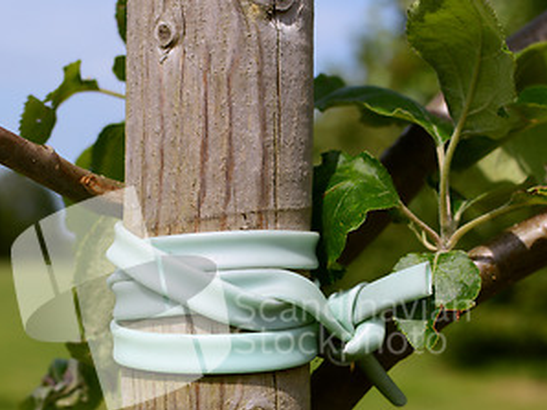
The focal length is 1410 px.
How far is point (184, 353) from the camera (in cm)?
54.2
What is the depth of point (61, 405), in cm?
68.5
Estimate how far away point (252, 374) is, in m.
0.547
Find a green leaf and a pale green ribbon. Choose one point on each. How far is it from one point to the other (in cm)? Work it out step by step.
Green leaf: at (386, 107), depth ≈ 61.4 cm
Pale green ribbon: at (246, 306), depth ≈ 54.2 cm
Gap in the image plane ≈ 10.6 cm
Depth gap = 61.4 − 54.2 = 7.2 cm
Total distance = √(gap in the image plane² + depth gap²) = √(10.6² + 7.2²) = 12.8 cm
